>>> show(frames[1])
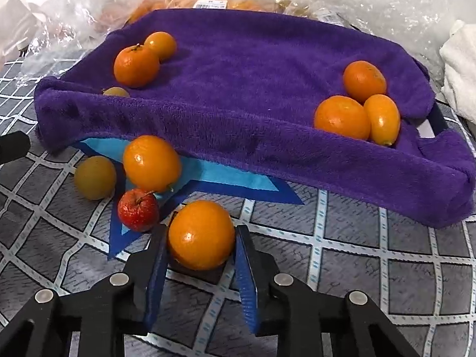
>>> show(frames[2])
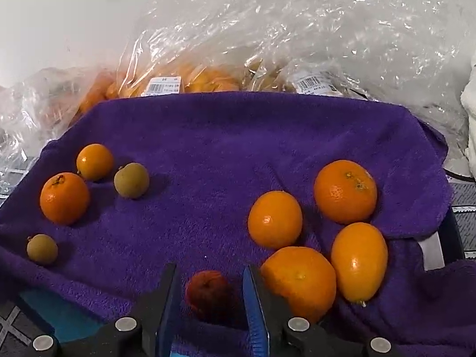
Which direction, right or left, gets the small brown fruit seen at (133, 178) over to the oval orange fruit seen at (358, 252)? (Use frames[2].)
right
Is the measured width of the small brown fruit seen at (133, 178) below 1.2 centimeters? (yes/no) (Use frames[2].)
no
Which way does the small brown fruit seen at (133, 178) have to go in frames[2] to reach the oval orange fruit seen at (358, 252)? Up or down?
down
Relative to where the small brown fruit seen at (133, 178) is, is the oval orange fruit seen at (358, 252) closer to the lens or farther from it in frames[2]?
closer
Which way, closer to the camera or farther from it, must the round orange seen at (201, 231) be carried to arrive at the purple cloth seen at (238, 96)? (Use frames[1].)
farther
